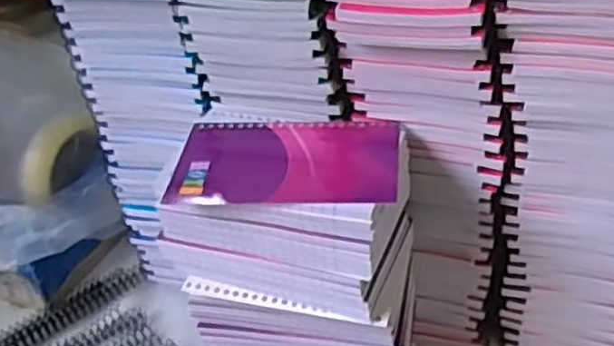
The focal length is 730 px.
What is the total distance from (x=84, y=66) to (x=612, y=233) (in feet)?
1.171

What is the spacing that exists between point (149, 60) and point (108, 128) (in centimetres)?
5.8

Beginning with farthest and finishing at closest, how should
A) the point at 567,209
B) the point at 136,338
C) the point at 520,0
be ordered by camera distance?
1. the point at 136,338
2. the point at 567,209
3. the point at 520,0

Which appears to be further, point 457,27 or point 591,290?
point 591,290

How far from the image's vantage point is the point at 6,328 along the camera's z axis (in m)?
0.592

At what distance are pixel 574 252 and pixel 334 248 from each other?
0.570 feet

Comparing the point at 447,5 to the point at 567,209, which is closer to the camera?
the point at 447,5

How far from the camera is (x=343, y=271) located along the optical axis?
0.400 m

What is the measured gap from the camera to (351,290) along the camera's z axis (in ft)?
1.330

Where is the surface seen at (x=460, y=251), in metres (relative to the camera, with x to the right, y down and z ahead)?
(0.103, 0.052, 0.492)

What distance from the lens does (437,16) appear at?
0.392 meters

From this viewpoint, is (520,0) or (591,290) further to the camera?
(591,290)

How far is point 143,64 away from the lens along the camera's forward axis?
0.515 metres

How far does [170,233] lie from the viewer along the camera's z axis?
0.439 metres

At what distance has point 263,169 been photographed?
49.5 centimetres

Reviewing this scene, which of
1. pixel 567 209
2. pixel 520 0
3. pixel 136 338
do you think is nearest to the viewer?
pixel 520 0

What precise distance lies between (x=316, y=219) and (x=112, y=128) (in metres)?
0.209

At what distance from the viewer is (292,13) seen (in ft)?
1.363

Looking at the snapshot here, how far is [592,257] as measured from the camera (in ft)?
1.529

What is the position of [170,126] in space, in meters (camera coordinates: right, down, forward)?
(-0.105, -0.036, 0.553)

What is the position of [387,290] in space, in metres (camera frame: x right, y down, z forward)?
(0.048, 0.069, 0.434)

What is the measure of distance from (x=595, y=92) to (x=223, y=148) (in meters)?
0.236

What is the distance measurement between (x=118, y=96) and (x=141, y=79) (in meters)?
0.021
